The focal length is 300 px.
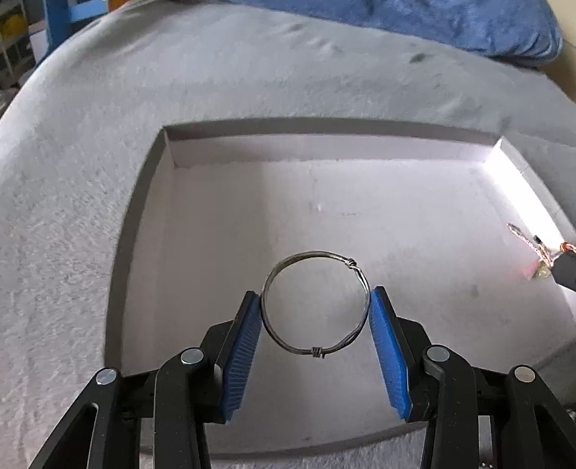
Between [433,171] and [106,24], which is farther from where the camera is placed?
[106,24]

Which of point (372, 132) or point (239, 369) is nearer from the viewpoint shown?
point (239, 369)

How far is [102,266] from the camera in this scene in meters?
0.156

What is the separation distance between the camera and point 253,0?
0.586 m

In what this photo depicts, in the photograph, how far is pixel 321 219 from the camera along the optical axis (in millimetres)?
188

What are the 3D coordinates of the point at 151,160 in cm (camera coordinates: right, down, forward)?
(-8.4, -4.4, 16.7)

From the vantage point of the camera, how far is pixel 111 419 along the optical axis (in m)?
0.052

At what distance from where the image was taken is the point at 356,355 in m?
0.137

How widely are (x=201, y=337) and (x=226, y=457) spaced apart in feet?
0.196

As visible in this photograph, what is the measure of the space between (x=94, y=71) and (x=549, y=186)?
0.594 m

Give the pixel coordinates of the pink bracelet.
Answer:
(529, 243)

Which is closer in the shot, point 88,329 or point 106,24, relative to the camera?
point 88,329

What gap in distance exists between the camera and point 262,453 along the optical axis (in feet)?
0.353

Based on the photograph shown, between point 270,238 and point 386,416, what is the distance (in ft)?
0.381

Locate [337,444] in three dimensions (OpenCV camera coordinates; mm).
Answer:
(18, 87, 101)

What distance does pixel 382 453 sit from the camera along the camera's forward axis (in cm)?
10.8

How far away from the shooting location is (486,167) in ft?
0.771

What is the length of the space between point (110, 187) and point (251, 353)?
170 mm

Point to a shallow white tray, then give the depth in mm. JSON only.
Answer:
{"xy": [502, 157], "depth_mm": 219}

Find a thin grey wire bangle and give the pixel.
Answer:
[315,303]
